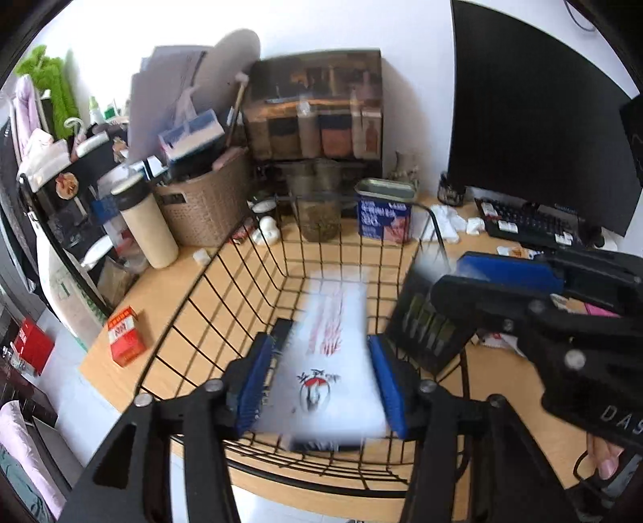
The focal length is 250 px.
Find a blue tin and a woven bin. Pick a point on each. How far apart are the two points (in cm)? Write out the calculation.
Blue tin: pixel (387, 200), depth ≈ 33.8 cm
Woven bin: pixel (201, 207), depth ≈ 36.3 cm
Gap in the image plane ≈ 29.1 cm
Depth gap = 36.3 - 33.8 = 2.5 cm
Total distance = √(gap in the image plane² + depth gap²) = √(29.1² + 2.5²) = 29.2 cm
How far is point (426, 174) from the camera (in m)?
0.484
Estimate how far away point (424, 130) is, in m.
0.420
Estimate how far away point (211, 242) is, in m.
0.421
